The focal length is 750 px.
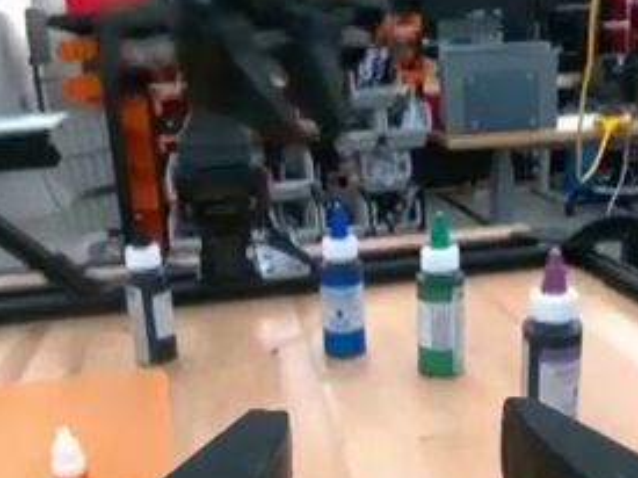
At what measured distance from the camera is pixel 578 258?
773 mm

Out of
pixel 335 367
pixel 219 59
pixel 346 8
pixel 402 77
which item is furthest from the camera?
pixel 402 77

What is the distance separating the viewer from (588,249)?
76.9 centimetres

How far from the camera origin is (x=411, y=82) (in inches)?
89.47

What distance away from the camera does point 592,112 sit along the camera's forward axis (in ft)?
7.953

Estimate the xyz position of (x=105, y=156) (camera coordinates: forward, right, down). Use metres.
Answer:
(2.673, -0.751, -0.285)

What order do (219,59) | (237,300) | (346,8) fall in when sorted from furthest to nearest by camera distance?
1. (237,300)
2. (346,8)
3. (219,59)

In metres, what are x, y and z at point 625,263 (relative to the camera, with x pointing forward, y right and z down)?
(0.792, 0.327, 0.027)

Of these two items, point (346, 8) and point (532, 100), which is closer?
point (346, 8)

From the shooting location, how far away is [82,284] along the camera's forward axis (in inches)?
28.49

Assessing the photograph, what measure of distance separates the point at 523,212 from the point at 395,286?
3.220 m

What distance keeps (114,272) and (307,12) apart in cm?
47.0

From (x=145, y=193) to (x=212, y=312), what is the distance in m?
1.850

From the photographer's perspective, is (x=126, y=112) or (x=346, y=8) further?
(x=126, y=112)

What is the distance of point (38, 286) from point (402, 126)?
1628 mm

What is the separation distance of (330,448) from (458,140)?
74.53 inches

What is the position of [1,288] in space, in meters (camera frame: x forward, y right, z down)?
(0.761, -0.323, 0.052)

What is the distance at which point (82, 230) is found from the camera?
113.29 inches

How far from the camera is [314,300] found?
0.730 meters

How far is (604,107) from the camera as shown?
2601 millimetres

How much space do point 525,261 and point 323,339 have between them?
284 mm

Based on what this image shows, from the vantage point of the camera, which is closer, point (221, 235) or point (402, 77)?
point (221, 235)

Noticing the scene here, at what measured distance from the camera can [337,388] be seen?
537mm
